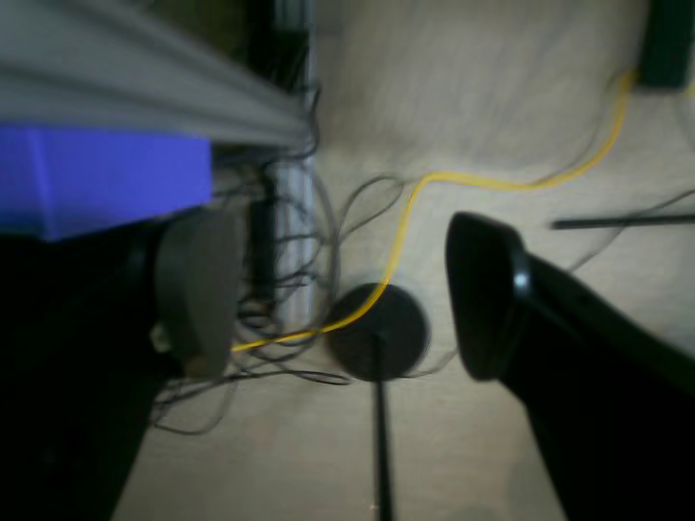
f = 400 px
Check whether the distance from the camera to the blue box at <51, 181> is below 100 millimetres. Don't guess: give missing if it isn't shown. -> no
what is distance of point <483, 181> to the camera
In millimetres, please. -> 774
